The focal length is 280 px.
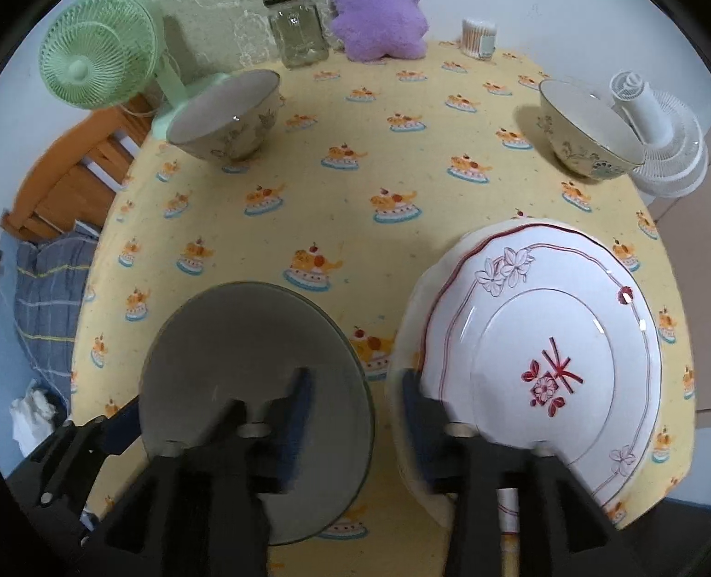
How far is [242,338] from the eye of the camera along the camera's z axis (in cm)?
13.5

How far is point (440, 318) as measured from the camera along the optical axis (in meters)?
0.129

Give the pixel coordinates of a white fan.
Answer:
(656, 127)

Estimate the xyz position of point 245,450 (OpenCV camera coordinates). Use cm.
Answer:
(-3.2, 4.6, 6.8)

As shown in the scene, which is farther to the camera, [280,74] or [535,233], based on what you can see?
[280,74]

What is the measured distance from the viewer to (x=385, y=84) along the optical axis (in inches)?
11.45

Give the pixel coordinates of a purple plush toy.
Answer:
[381, 22]

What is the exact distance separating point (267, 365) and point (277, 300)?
1.36 inches

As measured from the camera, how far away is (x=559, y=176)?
0.214 metres

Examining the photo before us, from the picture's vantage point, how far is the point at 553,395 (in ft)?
0.425

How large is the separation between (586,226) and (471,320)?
0.585 ft

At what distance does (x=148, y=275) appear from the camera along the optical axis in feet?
0.756

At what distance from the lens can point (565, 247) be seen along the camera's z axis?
137mm

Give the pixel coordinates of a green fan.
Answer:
(95,54)

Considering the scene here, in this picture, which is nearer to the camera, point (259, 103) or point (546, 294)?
point (546, 294)

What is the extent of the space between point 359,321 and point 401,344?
53 millimetres

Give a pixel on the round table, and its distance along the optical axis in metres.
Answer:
[357, 183], 0.231 metres

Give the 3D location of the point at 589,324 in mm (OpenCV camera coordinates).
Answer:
(153, 21, 138)

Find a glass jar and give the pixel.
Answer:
[300, 31]

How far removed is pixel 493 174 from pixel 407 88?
16.7cm

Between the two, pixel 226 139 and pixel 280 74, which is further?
pixel 280 74

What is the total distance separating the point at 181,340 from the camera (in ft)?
0.427
